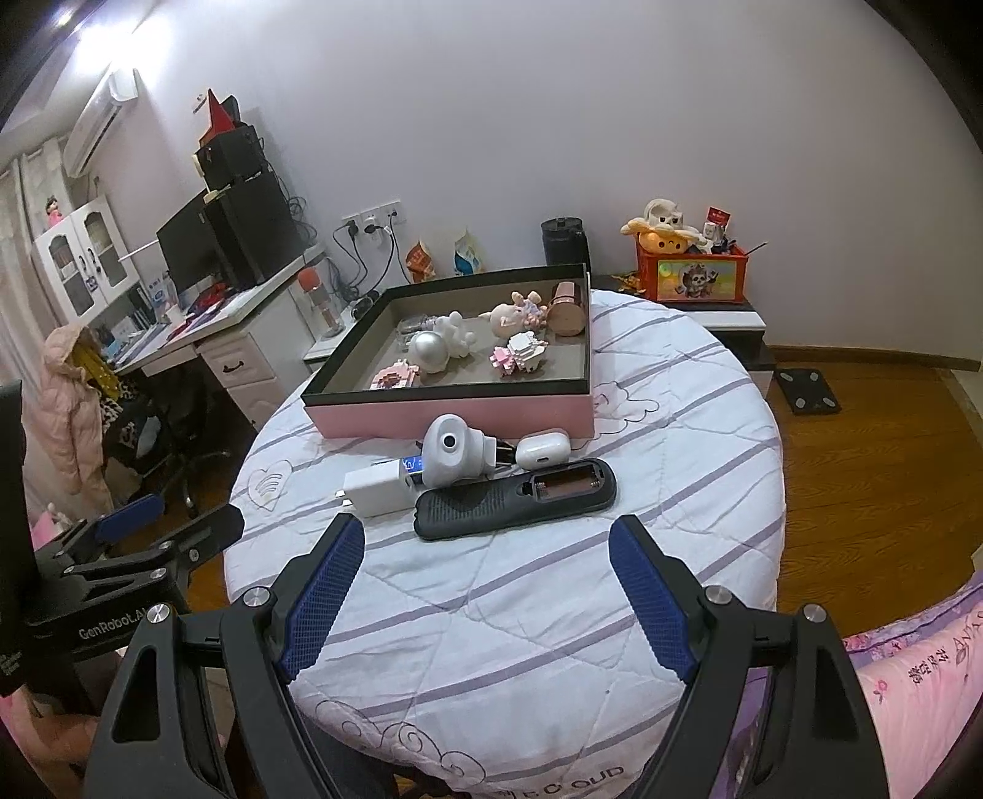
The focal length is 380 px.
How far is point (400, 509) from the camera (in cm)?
29.9
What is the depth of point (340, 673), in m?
0.202
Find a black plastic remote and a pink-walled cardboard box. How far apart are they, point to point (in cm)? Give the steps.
Black plastic remote: at (582, 487), depth ~ 26.2 cm
Pink-walled cardboard box: at (516, 406), depth ~ 30.0 cm
Gap in the image plane ~ 7.3 cm
Depth gap = 30.0 - 26.2 = 3.8 cm
Total distance = sqrt(gap in the image plane**2 + depth gap**2) = sqrt(7.3**2 + 3.8**2) = 8.2 cm
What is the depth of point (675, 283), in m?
0.950
